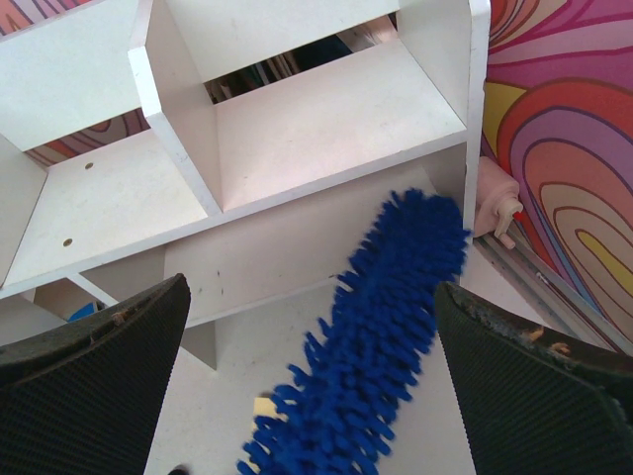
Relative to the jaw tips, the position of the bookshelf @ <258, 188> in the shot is higher.
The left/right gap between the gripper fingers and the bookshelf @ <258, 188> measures 4.2 cm left.
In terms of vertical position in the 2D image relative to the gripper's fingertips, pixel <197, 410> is further down.
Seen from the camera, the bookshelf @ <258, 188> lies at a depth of 28.9 cm.
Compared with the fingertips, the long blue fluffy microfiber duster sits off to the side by 1.2 cm right.
